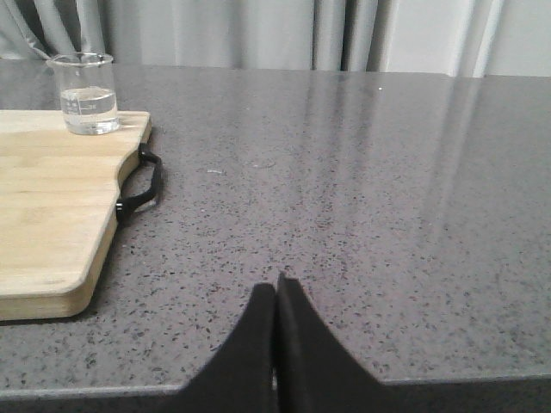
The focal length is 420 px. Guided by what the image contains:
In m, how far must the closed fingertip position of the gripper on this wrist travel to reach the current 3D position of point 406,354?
0.107

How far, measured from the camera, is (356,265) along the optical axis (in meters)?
0.253

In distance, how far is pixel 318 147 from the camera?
418 millimetres

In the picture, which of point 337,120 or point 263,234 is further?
point 337,120

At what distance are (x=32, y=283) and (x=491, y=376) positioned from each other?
21.2 centimetres

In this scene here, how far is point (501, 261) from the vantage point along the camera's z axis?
0.265 m

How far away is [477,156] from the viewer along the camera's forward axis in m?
0.418

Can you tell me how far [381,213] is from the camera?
0.309 metres

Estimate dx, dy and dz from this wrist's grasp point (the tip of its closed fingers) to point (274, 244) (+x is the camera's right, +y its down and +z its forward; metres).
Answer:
(-0.003, -0.002, 0.150)

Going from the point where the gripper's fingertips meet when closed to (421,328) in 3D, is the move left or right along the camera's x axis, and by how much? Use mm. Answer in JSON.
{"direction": "right", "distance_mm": 71}

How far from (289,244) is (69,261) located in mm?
125

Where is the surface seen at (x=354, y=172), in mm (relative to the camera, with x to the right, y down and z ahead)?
(67, -22, 371)

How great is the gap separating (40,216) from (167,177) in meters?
0.110

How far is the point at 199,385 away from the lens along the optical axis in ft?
0.226

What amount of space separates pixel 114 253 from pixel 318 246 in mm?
124

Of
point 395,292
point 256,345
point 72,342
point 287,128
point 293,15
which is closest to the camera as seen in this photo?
point 256,345

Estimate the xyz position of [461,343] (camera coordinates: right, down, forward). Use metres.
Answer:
(0.088, 0.070, 0.204)

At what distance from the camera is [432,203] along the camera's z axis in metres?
0.327

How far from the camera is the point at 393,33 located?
72.8 cm

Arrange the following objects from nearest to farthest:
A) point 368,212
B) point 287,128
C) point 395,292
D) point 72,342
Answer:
point 72,342, point 395,292, point 368,212, point 287,128

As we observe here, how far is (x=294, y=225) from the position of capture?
0.288 m

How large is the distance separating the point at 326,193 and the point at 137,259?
0.154m

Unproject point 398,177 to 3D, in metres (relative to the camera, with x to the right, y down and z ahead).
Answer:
(0.103, -0.017, 0.365)

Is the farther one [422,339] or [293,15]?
[293,15]

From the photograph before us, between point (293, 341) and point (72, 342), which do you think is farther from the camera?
point (72, 342)

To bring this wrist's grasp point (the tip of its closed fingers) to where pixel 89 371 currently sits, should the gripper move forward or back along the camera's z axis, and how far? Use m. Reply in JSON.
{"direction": "forward", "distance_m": 0.062}

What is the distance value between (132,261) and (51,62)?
20.4cm
